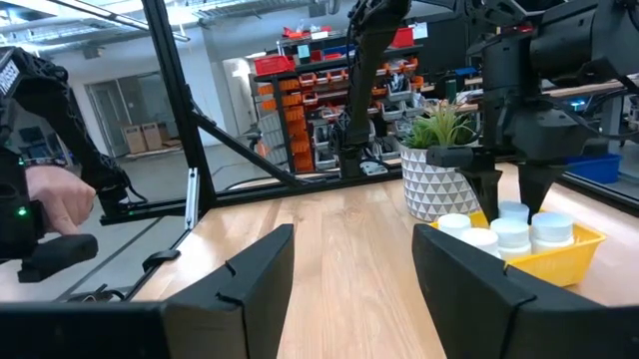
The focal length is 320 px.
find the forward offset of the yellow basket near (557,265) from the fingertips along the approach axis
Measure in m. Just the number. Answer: 0.174
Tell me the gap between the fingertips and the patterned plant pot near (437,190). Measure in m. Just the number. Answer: 0.437
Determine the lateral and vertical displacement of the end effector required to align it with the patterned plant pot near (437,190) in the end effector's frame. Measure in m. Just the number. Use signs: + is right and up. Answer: (0.171, -0.139)
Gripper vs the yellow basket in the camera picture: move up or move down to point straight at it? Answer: down
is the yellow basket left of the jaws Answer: nope
